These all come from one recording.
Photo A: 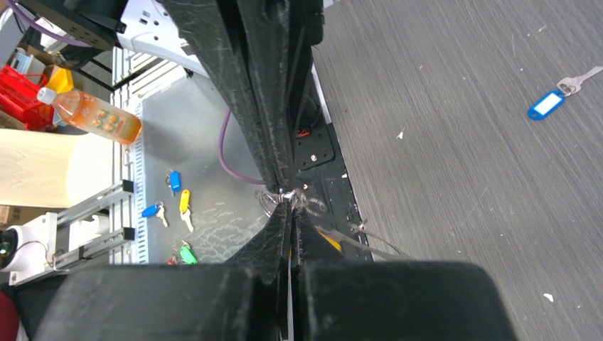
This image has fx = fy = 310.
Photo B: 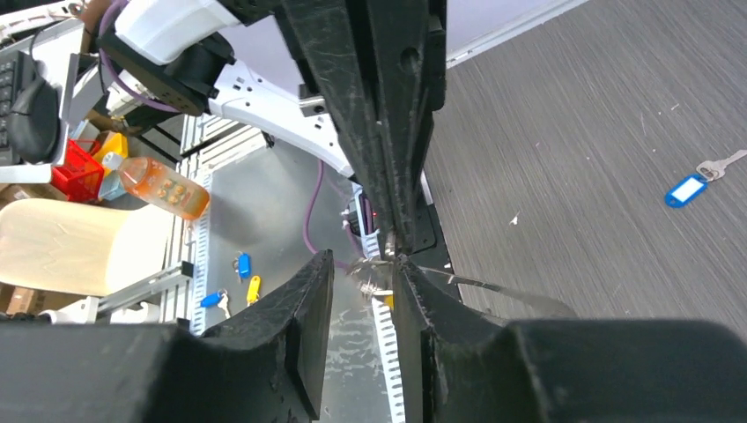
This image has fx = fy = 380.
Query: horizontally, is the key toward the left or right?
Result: Right.
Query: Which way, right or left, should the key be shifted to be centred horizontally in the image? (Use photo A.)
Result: Right.
